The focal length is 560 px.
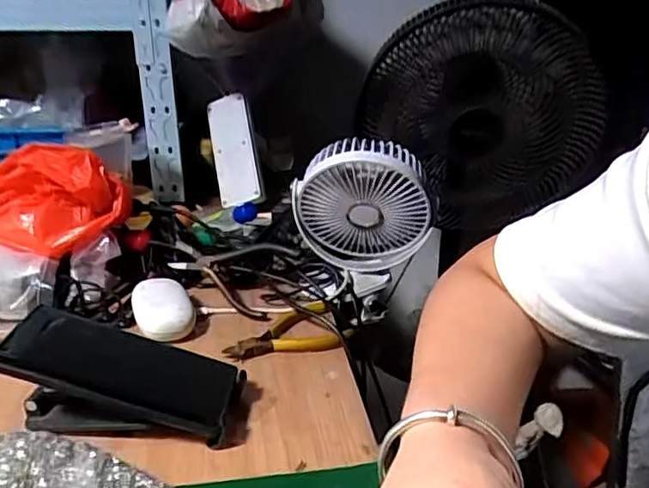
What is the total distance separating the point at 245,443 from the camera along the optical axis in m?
0.41

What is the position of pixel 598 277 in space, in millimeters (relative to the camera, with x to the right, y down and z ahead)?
(138, 17, 285)

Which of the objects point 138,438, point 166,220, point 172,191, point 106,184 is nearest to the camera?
point 138,438

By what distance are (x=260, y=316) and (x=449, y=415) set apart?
15.21 inches

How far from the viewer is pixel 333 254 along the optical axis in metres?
0.69

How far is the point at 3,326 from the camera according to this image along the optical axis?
0.56 metres

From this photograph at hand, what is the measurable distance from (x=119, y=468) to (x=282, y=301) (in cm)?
27.0

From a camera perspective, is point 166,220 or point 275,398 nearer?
point 275,398

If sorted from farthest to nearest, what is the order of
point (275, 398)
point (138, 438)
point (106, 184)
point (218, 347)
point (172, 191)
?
point (172, 191), point (106, 184), point (218, 347), point (275, 398), point (138, 438)

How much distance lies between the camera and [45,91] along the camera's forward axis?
1038 mm

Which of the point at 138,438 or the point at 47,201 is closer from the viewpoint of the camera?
the point at 138,438

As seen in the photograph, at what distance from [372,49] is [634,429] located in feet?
3.48

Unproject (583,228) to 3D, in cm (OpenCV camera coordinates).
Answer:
(14.0, -0.9, 30.4)

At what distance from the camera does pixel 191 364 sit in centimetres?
45.4

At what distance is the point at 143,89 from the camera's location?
85.2cm

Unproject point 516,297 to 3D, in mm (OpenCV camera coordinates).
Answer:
(109, 30, 321)

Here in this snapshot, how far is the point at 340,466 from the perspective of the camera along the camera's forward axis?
38.9cm

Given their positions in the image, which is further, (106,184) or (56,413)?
(106,184)

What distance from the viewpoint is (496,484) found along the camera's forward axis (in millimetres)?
177

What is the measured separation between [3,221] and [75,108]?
1.643 feet

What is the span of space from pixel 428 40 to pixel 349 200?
370mm

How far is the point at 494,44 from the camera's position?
0.94m

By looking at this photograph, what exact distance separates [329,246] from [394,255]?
0.260 feet
